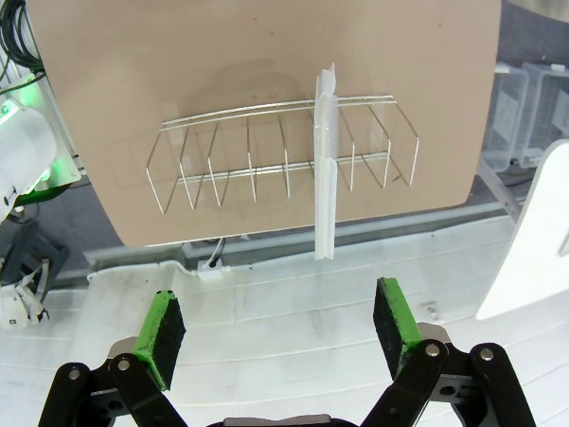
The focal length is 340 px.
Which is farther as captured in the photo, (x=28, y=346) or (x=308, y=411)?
(x=28, y=346)

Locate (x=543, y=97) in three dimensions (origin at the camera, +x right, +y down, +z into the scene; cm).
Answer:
(128.0, -57.5, 128.3)

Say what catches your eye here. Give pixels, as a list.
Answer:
- wire rack (268,155)

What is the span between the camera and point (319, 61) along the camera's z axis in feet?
1.25

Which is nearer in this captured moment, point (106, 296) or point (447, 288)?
point (447, 288)

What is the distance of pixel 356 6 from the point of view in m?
0.34

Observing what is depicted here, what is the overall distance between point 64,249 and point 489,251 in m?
2.42

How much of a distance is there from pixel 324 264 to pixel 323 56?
1.48 m

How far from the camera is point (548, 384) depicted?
3.372 ft

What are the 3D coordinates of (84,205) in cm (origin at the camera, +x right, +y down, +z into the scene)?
(-102.5, -4.1, 156.1)

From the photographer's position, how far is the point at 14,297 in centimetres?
128.5

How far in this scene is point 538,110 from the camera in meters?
1.32

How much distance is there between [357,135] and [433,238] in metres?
1.56

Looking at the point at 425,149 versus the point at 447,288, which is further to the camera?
the point at 447,288

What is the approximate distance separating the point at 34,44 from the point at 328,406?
1.43 metres

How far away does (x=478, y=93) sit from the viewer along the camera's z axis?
414 millimetres

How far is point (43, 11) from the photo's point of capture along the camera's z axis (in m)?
0.29

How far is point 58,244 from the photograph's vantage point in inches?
67.38
